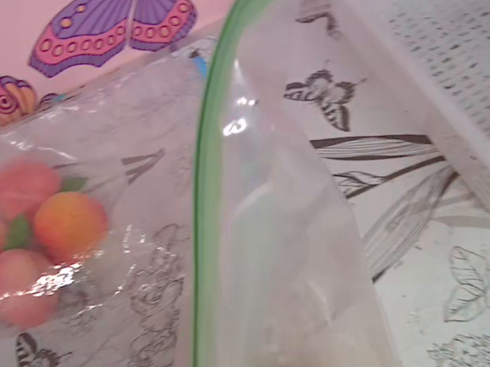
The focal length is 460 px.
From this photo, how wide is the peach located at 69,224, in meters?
around 0.067 m
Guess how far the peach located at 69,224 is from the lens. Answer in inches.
around 17.4 in
